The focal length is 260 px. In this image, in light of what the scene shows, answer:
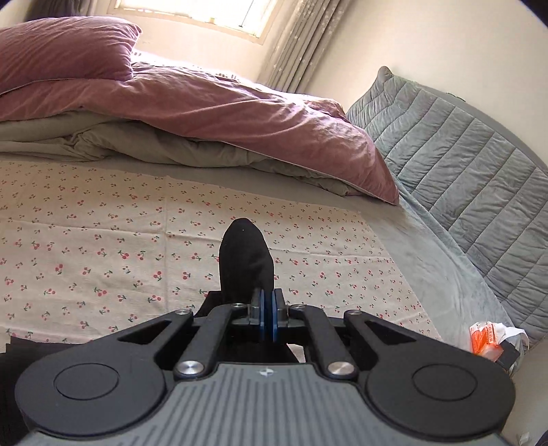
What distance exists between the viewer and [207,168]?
590 mm

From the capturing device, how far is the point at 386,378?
0.053 meters

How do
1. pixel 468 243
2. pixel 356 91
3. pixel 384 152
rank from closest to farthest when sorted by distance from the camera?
pixel 468 243 < pixel 384 152 < pixel 356 91

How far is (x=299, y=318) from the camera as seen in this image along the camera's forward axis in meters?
0.101

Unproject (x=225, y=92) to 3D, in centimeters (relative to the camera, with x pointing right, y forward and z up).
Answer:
(-10.5, 57.0, 36.0)

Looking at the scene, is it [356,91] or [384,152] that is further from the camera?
[356,91]

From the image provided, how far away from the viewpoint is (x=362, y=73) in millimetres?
1539

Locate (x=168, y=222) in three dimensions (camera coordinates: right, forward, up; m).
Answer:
(-0.164, 0.406, 0.019)

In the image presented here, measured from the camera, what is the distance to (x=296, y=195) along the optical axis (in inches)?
26.63

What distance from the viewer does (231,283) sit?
0.156 m

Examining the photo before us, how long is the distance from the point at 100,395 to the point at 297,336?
75mm

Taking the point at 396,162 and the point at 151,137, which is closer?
the point at 151,137

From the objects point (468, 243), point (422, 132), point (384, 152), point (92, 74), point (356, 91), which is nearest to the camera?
point (92, 74)

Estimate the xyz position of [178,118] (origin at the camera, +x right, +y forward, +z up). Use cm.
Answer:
(-19.0, 48.8, 25.1)

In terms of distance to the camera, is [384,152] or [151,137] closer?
[151,137]

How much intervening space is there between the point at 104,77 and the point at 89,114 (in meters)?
0.100

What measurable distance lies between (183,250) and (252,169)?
37.7 cm

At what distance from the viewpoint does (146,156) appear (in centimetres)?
49.8

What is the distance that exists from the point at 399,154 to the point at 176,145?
1104 mm

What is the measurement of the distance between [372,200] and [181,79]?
0.759 metres

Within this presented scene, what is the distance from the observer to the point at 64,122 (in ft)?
1.255

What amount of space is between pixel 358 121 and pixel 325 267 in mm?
1276

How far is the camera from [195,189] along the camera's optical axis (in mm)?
508
